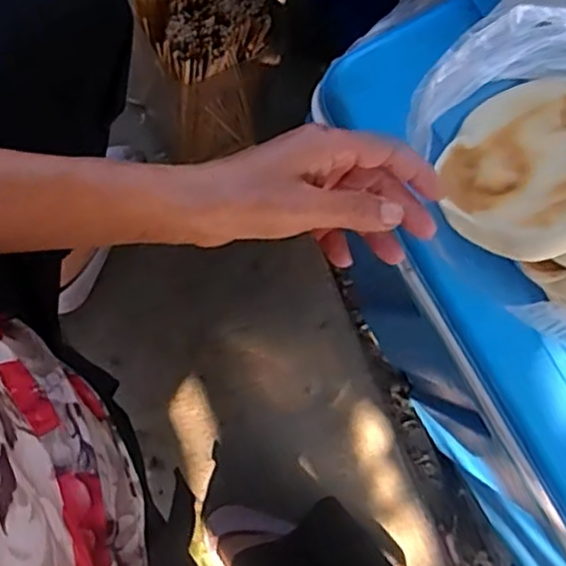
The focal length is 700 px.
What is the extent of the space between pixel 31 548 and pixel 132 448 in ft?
0.739

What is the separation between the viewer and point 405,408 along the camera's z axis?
918 millimetres

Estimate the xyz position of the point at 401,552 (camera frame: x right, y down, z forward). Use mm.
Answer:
(135, 316, 870)

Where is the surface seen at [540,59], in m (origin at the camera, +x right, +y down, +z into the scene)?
(0.141, -0.125, 0.395)

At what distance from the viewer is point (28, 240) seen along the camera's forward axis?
0.363m

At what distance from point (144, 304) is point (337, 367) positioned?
0.258 m

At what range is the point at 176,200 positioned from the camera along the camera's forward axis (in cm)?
35.2

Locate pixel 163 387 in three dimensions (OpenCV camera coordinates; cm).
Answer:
(-15.8, 13.3, 89.5)

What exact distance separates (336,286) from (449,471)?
0.270 meters

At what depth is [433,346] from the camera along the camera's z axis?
0.779m

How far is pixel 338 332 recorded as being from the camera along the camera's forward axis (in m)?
0.899

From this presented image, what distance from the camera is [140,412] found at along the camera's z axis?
0.890m

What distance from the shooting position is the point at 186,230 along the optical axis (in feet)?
1.195

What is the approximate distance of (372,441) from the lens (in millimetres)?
888

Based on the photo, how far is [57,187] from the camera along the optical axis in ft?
1.122

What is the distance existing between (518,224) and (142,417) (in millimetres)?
596
